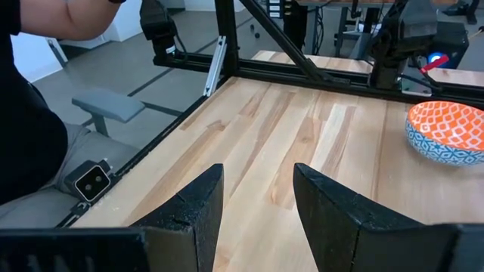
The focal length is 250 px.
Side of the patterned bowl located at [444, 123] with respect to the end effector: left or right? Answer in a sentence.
That's right.
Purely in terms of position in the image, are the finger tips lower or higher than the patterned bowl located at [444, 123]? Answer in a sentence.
In the image, the finger tips appear lower than the patterned bowl located at [444, 123].
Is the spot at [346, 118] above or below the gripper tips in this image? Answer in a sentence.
In the image, the spot at [346, 118] is above the gripper tips.
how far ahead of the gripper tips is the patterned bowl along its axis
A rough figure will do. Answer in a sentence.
The patterned bowl is 11 in ahead.
